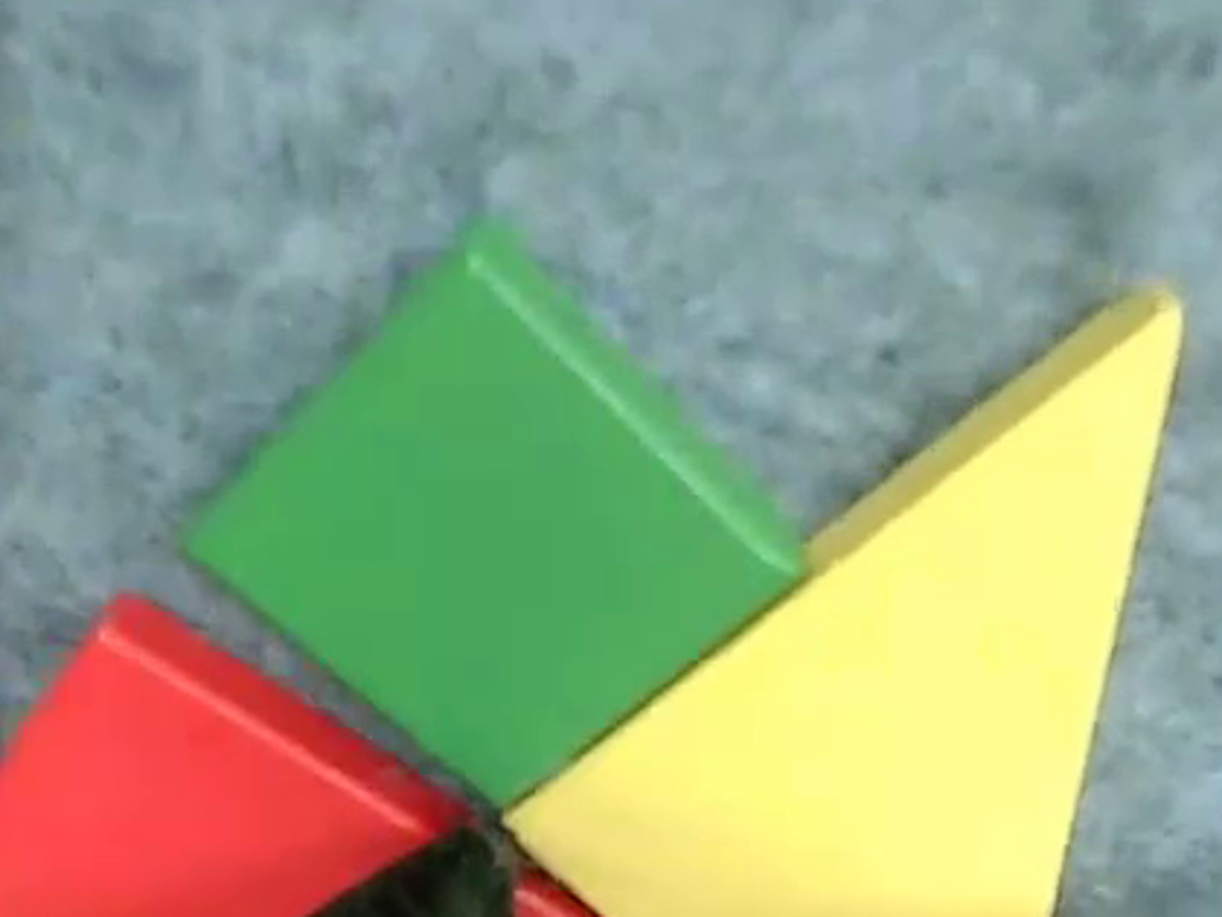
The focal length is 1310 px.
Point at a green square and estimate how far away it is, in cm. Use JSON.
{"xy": [487, 510], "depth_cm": 9.8}
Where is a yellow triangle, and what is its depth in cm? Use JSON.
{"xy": [909, 790], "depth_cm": 10.9}
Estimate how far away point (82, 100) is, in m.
0.10
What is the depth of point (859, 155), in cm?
9.4
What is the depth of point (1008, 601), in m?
0.10
